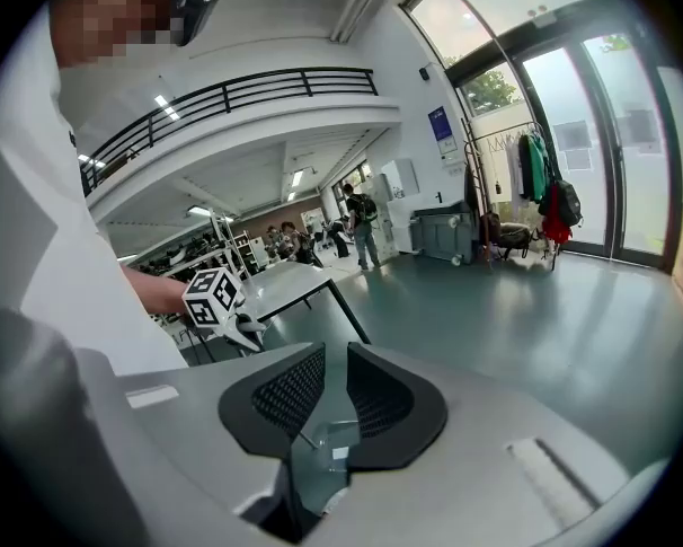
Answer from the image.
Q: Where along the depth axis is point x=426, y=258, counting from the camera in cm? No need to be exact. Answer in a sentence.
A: Point x=426, y=258 has a depth from the camera of 262 centimeters.
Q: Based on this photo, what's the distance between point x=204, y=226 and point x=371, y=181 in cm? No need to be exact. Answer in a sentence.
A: Going straight from point x=204, y=226 to point x=371, y=181 covers 311 centimeters.
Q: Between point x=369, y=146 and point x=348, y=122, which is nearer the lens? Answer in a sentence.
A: Of point x=348, y=122 and point x=369, y=146, the shallower in depth is point x=348, y=122.
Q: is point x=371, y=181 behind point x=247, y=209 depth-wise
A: no
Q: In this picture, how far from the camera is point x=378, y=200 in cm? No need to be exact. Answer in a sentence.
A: The estimated depth of point x=378, y=200 from the camera is 326 centimeters.
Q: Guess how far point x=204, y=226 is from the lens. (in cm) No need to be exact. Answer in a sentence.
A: The distance from the camera to point x=204, y=226 is 209 centimeters.
